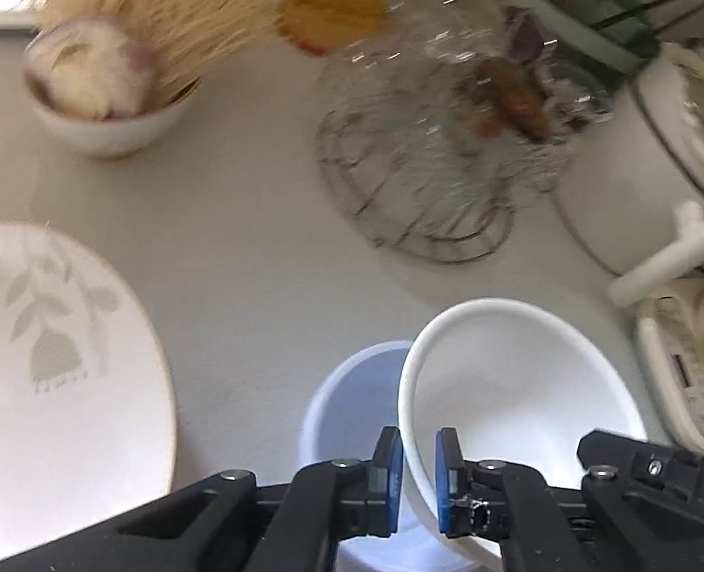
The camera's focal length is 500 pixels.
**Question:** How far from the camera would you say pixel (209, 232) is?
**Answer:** 11.9 inches

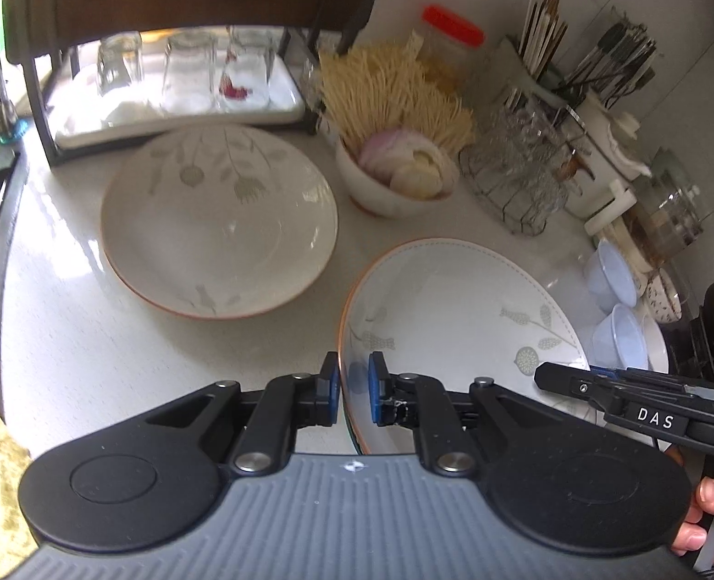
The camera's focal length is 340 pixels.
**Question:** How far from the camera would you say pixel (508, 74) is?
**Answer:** 16.7 inches

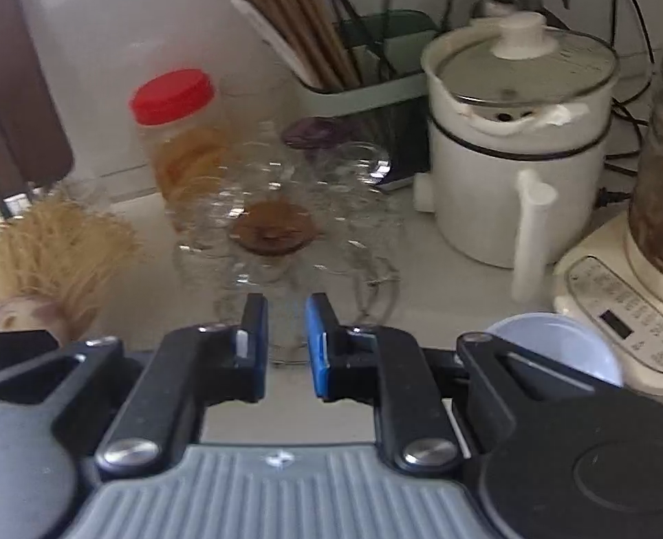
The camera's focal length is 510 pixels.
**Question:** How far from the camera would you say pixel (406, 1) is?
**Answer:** 20.8 inches

